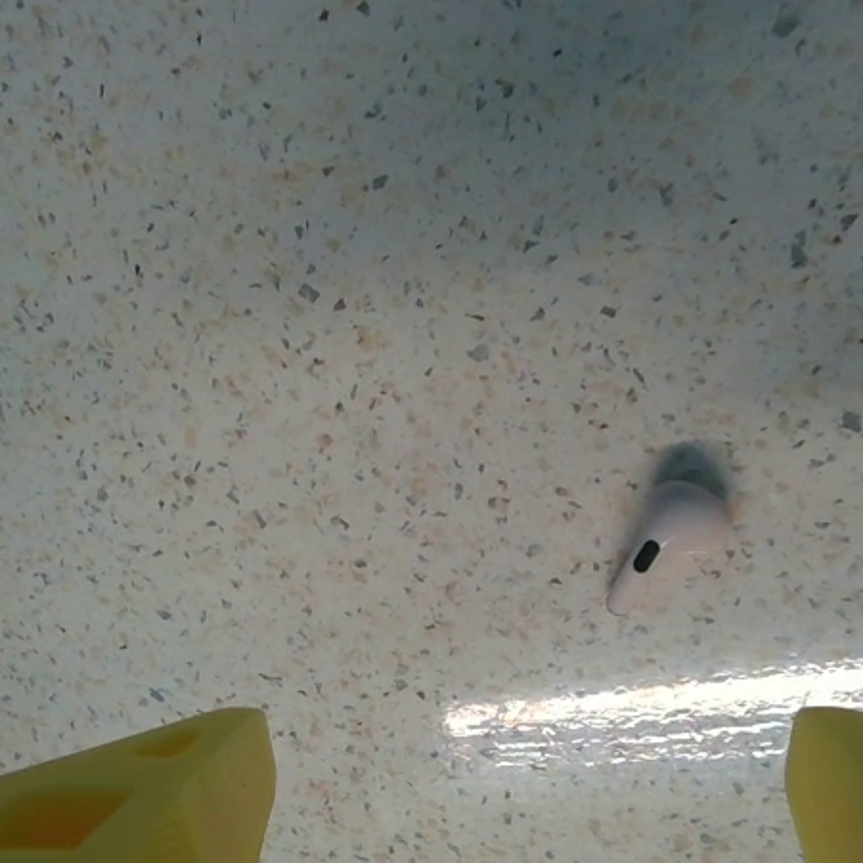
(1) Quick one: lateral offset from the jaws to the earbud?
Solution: Right 0.030 metres
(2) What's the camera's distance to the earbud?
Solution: Approx. 0.137 metres
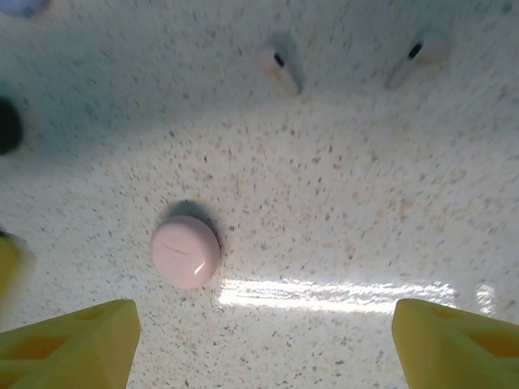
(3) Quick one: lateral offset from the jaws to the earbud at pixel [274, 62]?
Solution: Right 0.006 metres
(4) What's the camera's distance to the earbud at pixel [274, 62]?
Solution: Approx. 0.171 metres
